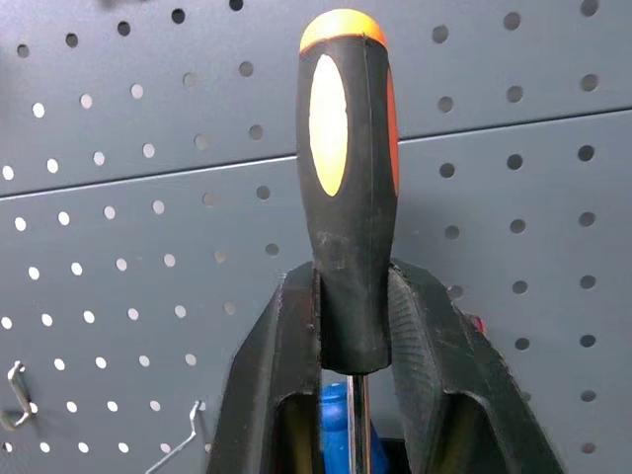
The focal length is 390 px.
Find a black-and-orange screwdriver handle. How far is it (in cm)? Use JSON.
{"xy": [346, 120], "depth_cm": 8.0}
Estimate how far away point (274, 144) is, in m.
0.168
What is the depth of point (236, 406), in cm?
6.0
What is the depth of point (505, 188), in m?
0.159
